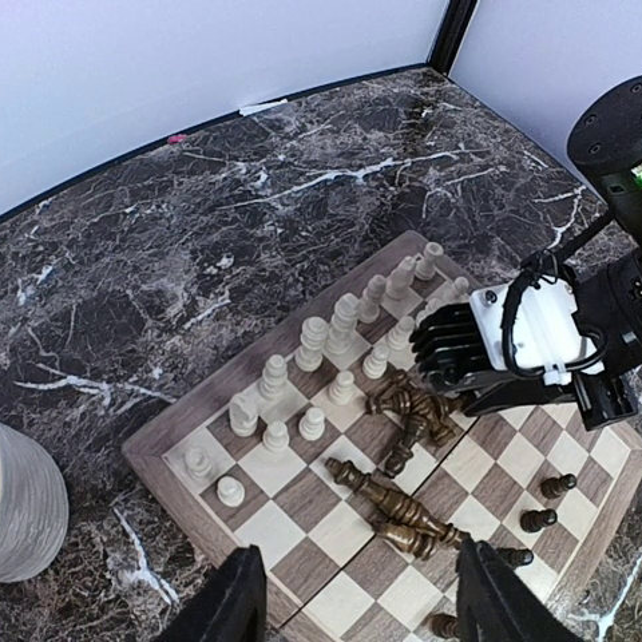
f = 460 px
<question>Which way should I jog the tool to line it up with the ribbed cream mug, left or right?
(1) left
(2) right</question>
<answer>(1)</answer>
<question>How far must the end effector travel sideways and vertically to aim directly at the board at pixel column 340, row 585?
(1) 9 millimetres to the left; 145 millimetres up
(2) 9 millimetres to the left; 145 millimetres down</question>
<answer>(2)</answer>
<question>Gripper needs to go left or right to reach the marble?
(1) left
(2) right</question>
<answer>(1)</answer>
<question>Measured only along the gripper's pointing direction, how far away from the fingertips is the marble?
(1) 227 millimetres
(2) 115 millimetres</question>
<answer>(1)</answer>
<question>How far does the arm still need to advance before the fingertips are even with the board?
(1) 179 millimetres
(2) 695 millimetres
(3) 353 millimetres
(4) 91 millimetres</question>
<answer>(4)</answer>
